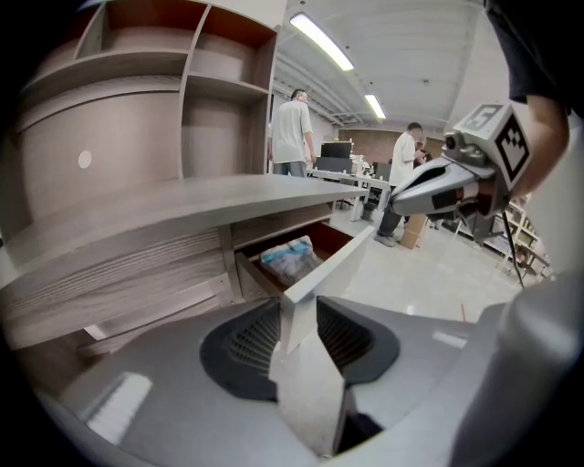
(1) Tell me whether the surface at column 380, row 216 is closer to the camera than the surface at column 391, row 249.
[A] No
[B] Yes
Solution: [A]
(2) Depth estimate for the surface at column 228, row 244, please.
[A] 6.5 cm
[B] 13.6 cm
Solution: [B]
(3) distance camera the surface at column 245, row 108
[A] 39.7 cm
[B] 125.4 cm
[C] 22.4 cm
[D] 70.6 cm
Solution: [A]
(4) From the surface at column 255, row 229, how far is the surface at column 245, row 108?
[A] 53.5 cm
[B] 31.7 cm
Solution: [A]
(5) Can you tell if the surface at column 300, row 294 is more than 5 cm away from the camera?
[A] Yes
[B] No
Solution: [A]
(6) What depth would a depth sensor at the camera report for the surface at column 394, row 123?
[A] 208.2 cm
[B] 308.8 cm
Solution: [B]
(7) Tell me how far it is between the surface at column 394, row 123 and the surface at column 380, row 216.
[A] 746.3 cm
[B] 343.5 cm
Solution: [B]
(8) How far apart, point to point, are the surface at column 391, row 249 and the surface at column 228, row 244?
[A] 188.8 cm
[B] 89.2 cm
[C] 42.1 cm
[D] 19.9 cm
Solution: [A]
